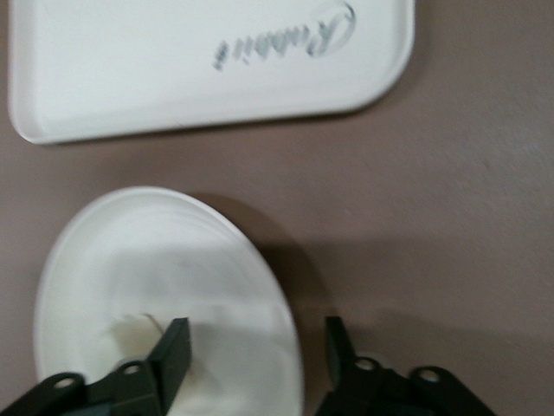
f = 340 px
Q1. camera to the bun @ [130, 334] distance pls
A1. ~20.8 cm

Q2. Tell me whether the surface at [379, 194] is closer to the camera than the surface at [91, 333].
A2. Yes

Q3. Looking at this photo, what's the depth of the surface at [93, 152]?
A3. ~24.3 cm

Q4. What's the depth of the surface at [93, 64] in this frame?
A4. ~23.7 cm

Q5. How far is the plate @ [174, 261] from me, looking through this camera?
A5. ~20.3 cm

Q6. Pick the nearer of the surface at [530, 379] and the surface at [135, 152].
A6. The surface at [530, 379]

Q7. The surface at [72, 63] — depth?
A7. ~24.6 cm

